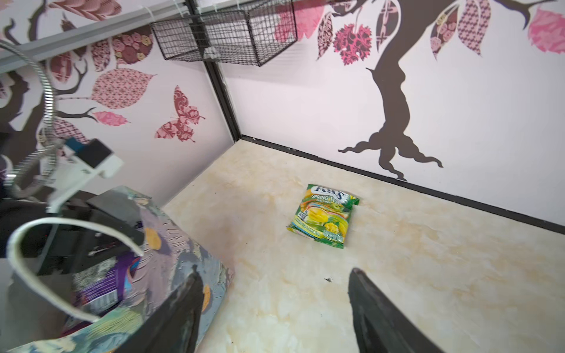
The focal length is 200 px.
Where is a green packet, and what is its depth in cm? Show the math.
Location: (320, 222)
Endpoints: (314, 239), (331, 189)
Size in the image = √((331 - 314)² + (239 - 189)²) = 53 px
Actual size ≈ 12.8 cm
Distance = focal length × actual size / size in the image = 200 × 12.8 / 53 = 48.3 cm
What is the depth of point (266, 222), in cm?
52.1
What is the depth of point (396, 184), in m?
0.542
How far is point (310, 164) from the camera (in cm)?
64.1
